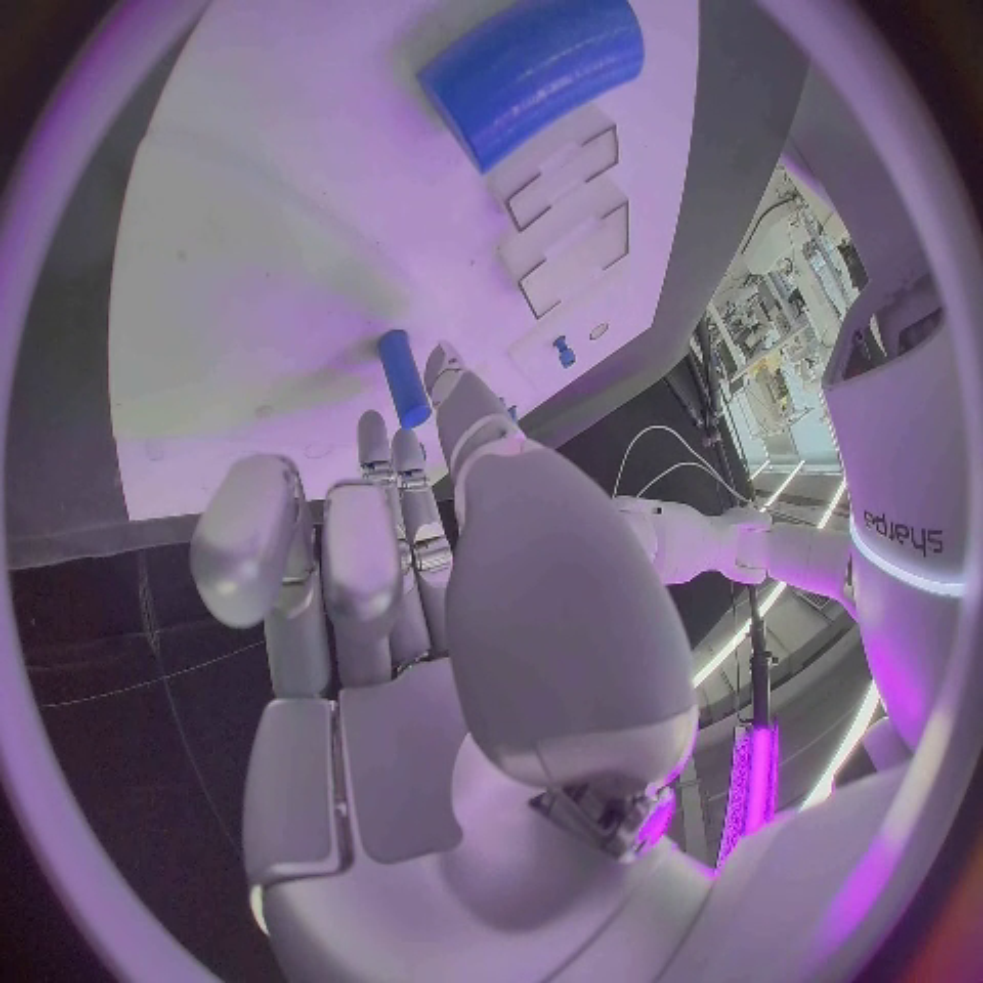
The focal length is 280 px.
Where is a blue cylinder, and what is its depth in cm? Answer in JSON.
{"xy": [404, 379], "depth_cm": 12.3}
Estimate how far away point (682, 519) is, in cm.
36.2
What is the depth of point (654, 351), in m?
0.397
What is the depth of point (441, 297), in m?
0.136
